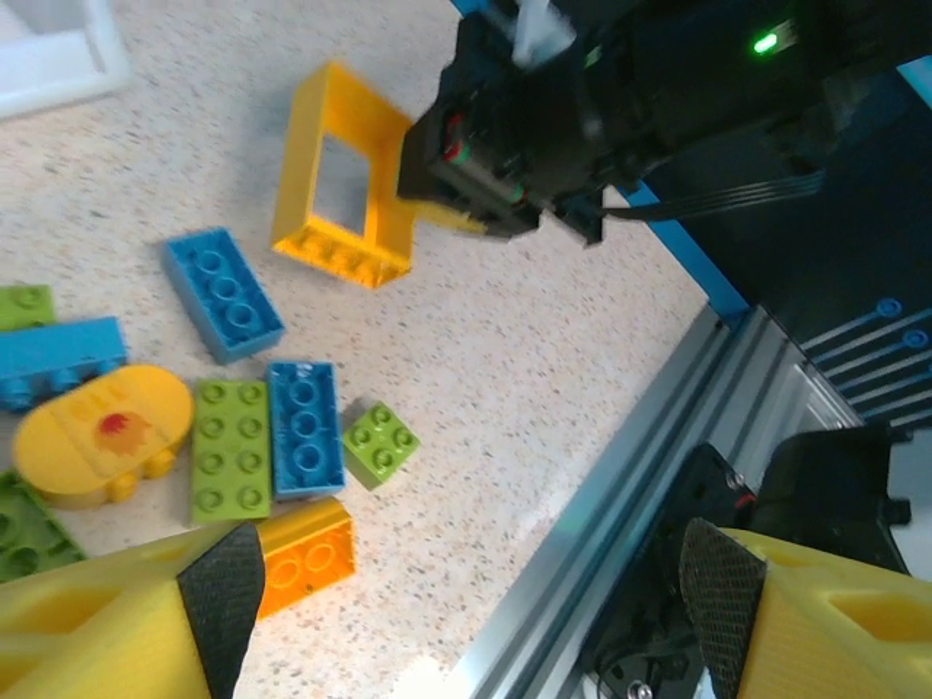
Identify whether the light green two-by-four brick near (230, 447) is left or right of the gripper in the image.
Left
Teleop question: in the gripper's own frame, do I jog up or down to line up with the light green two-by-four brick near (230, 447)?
Down
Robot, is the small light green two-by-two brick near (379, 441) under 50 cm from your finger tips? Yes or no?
Yes
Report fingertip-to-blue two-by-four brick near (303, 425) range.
About 19.7 cm
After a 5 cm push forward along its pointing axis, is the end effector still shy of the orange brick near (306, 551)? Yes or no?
Yes
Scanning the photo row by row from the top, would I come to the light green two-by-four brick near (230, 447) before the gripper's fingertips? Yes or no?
Yes
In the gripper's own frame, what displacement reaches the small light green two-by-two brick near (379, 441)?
Left: 4.8 cm, down: 9.9 cm and forward: 16.5 cm
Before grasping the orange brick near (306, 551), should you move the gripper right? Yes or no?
No
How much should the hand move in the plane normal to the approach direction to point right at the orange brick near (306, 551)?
Left: 7.0 cm and down: 11.2 cm
